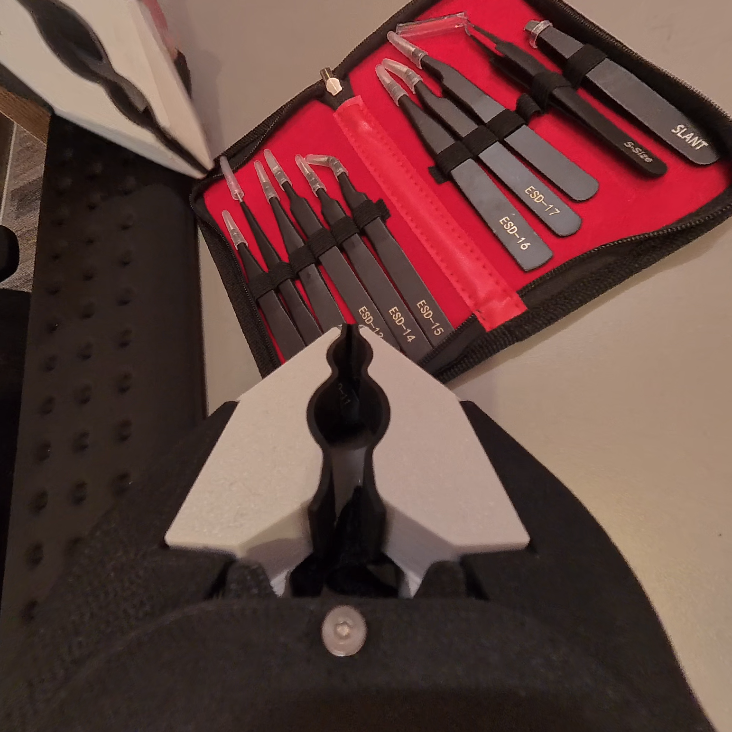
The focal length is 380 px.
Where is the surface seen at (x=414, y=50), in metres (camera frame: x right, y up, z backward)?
(0.022, 0.144, -0.176)

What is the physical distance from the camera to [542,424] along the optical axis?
134 millimetres

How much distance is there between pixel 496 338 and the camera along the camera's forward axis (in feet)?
0.459

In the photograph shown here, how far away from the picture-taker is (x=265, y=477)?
0.242 feet

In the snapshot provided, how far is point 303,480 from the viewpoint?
7.4cm

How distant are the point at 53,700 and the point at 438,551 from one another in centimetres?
5.5

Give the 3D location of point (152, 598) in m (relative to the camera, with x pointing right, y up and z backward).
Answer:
(-0.031, -0.034, -0.055)

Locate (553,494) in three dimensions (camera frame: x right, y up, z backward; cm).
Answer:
(3.5, -2.4, -7.4)

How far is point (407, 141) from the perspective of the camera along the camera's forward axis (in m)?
0.172

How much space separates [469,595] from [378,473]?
2.6 centimetres

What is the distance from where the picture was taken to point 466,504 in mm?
71

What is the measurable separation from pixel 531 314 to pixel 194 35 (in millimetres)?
282

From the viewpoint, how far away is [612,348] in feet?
0.440

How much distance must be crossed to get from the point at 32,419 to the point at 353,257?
0.170m

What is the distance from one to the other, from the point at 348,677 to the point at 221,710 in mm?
15

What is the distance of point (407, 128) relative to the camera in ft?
0.568

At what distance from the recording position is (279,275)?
0.170 meters
